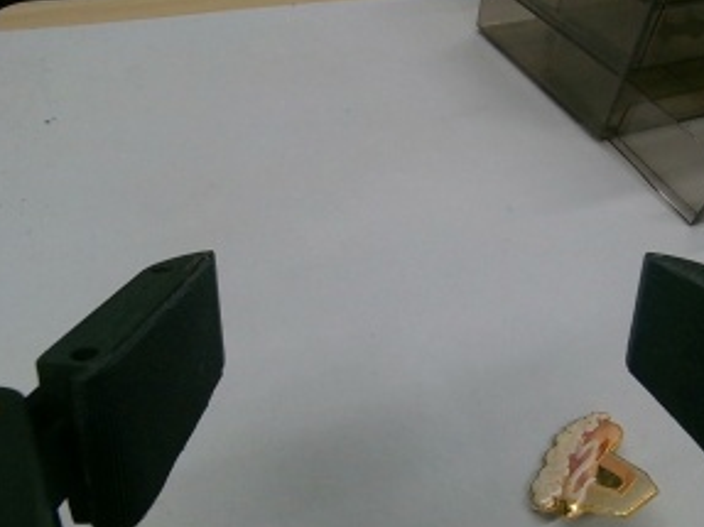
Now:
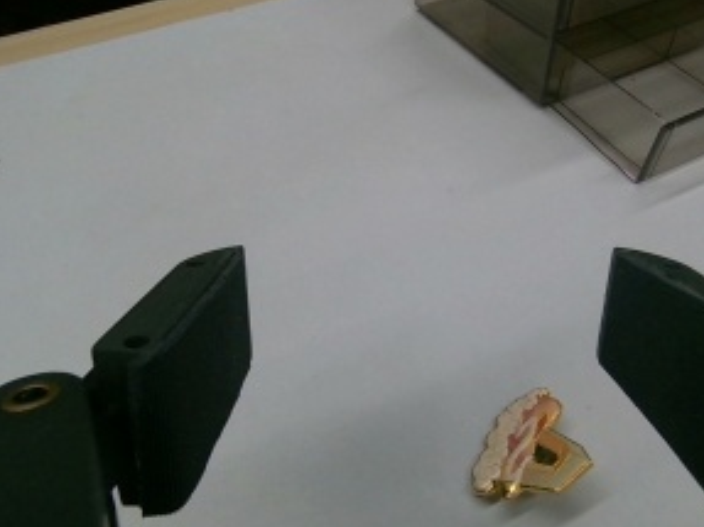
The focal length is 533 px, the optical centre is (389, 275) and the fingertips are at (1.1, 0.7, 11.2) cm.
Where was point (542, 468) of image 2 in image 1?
[606, 491]
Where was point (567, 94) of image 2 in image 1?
[626, 131]
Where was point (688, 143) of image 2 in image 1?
out of view
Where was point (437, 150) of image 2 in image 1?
[495, 169]
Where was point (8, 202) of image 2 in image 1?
[61, 161]
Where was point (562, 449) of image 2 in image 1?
[627, 474]
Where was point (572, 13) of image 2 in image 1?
[646, 53]
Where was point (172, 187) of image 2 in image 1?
[222, 170]
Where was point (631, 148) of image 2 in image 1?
[687, 191]
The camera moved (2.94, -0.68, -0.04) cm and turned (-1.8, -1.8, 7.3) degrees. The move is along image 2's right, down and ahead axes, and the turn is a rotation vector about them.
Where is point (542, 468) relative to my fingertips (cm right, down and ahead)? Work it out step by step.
Match in image 1: (606, 491)
Lens distortion: small
Without the rotation = (606, 491) rotated by (1.8, 1.8, -7.3) degrees = (648, 444)
Disparity in x = 648 - 542 = 106 px
Pixels from centre = 648 - 389 = 259 px
Depth = (focal length × move right - pixels from centre × move ahead) / disparity = (533 × 2.94 - 259 × (-0.04)) / 106 = (1567.02 - (-10.36)) / 106 = 1577.38 / 106 = 14.9 cm
Right of the camera = (x - centre x) × depth / focal length = (542 - 389) × 14.9 / 533 = 4.3 cm
Down from the camera = (y - centre y) × depth / focal length = (468 - 275) × 14.9 / 533 = 5.4 cm
From the fingertips = (right, down, depth) - fingertips = (4.3, 5.4, 14.9) - (1.1, 0.7, 11.2) = (3.2, 4.7, 3.7) cm
Would the fingertips close on that exact spot? no
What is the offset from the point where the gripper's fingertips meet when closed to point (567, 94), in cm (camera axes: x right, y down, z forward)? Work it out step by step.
Match in image 1: (626, 131)
Lens distortion: small
Without the rotation = (626, 131) rotated by (1.8, 1.8, -7.3) degrees = (627, 80)
Disparity in x = 627 - 567 = 60 px
Pixels from centre = 627 - 389 = 238 px
Depth = (focal length × move right - pixels from centre × move ahead) / disparity = (533 × 2.94 - 238 × (-0.04)) / 60 = (1567.02 - (-9.52)) / 60 = 1576.54 / 60 = 26.3 cm
Right of the camera = (x - centre x) × depth / focal length = (567 - 389) × 26.3 / 533 = 8.8 cm
Down from the camera = (y - centre y) × depth / focal length = (94 - 275) × 26.3 / 533 = -8.9 cm
From the fingertips = (right, down, depth) - fingertips = (8.8, -8.9, 26.3) - (1.1, 0.7, 11.2) = (7.7, -9.6, 15.1) cm
Would the fingertips close on that exact spot? no
